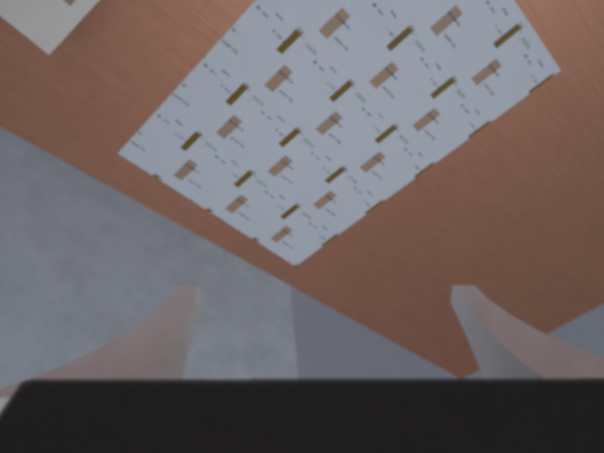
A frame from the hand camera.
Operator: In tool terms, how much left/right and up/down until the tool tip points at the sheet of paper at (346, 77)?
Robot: right by 34 mm; up by 21 mm
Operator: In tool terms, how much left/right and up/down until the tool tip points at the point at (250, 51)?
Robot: left by 38 mm; up by 41 mm
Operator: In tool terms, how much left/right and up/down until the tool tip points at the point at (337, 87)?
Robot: right by 27 mm; up by 13 mm
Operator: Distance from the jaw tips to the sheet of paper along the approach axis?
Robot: 248 mm
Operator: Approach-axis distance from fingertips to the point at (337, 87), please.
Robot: 250 mm
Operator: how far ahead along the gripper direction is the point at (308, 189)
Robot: 276 mm
